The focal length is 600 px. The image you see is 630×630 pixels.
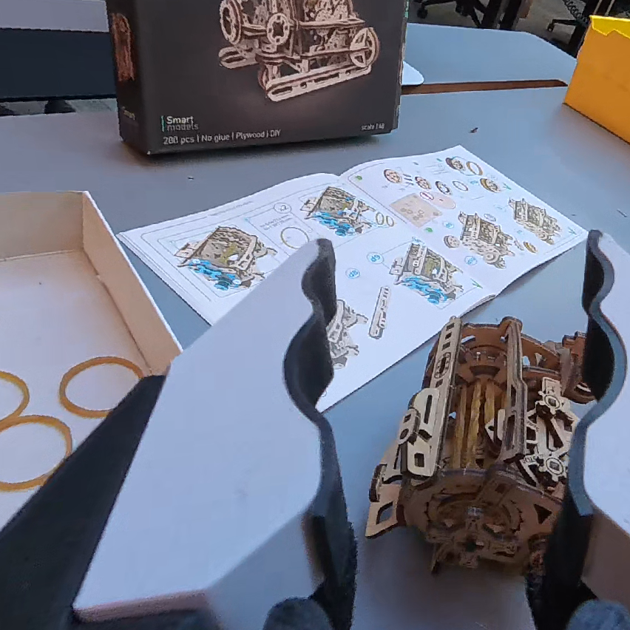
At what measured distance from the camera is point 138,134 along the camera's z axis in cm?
36.8

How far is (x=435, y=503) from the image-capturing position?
19.5 cm

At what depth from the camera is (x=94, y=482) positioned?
8.5 centimetres

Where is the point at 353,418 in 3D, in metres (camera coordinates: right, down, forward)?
(0.020, 0.045, 0.266)

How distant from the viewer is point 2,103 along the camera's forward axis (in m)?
0.416

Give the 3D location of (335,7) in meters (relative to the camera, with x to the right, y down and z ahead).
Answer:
(0.018, -0.201, 0.390)

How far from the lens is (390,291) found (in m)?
0.329

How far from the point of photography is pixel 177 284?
30.8 centimetres

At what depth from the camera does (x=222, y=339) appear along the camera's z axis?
0.106m

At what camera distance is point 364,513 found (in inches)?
9.13

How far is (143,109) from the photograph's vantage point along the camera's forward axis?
0.357 metres

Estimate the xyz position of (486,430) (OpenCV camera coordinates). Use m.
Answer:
(0.061, 0.040, 0.199)
